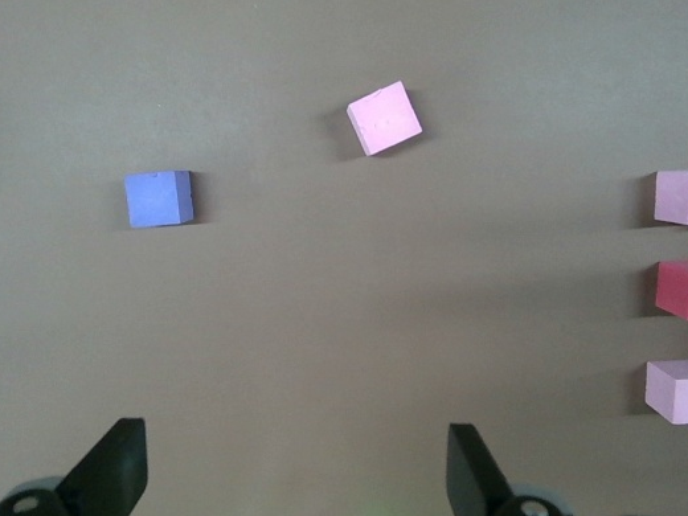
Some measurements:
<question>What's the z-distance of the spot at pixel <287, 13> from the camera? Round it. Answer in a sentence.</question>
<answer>The z-distance from the camera to the spot at pixel <287, 13> is 59 cm.</answer>
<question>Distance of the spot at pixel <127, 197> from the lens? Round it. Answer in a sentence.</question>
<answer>The estimated depth of the spot at pixel <127, 197> from the camera is 57 cm.</answer>
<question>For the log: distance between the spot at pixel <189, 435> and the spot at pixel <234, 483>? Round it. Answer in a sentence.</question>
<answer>The segment joining the spot at pixel <189, 435> and the spot at pixel <234, 483> has a length of 9 cm.</answer>
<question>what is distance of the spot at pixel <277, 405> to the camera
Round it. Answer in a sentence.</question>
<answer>The spot at pixel <277, 405> has a depth from the camera of 68 cm.</answer>
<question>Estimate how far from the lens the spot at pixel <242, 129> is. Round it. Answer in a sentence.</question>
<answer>The range from the camera to the spot at pixel <242, 129> is 62 cm.</answer>
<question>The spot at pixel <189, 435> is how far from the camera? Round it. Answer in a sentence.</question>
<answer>The camera sees the spot at pixel <189, 435> at a depth of 69 cm.</answer>
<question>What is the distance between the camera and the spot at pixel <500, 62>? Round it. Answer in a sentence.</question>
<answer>Along the camera's viewing axis, the spot at pixel <500, 62> is 61 cm out.</answer>
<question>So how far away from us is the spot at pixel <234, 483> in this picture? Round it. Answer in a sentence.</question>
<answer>As far as I can tell, the spot at pixel <234, 483> is 70 cm from the camera.</answer>
